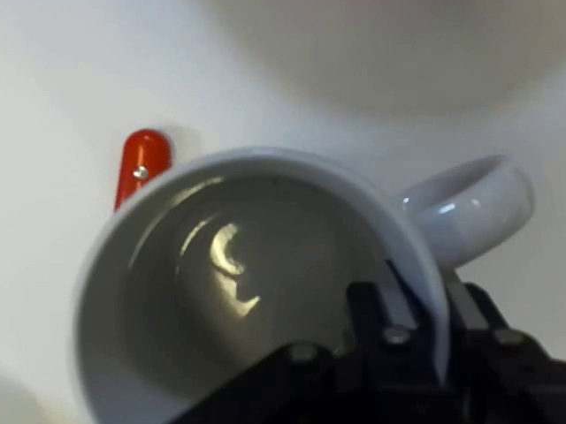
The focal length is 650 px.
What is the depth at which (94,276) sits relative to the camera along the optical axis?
16.7cm

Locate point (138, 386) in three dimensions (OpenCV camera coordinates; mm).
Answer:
(-40, 49, 178)

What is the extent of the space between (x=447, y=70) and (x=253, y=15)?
0.08 meters

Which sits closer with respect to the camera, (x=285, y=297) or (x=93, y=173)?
(x=285, y=297)

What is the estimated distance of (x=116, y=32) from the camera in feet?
0.83

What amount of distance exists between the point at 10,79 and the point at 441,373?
0.20 metres

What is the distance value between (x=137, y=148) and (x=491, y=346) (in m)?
0.16

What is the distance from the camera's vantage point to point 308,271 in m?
0.20

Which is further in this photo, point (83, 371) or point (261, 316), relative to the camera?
point (261, 316)

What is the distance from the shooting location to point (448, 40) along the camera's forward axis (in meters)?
0.25

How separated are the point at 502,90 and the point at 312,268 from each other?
0.350 feet

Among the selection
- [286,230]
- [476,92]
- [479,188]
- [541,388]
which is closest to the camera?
[541,388]

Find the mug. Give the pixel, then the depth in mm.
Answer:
[238,273], 205 mm

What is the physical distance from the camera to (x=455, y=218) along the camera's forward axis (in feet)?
0.56

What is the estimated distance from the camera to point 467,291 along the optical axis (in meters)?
0.15

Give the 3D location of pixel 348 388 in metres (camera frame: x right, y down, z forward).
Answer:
(0.012, 0.033, 0.120)

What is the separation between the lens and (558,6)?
24.3cm

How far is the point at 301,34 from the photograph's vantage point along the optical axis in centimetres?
24.9
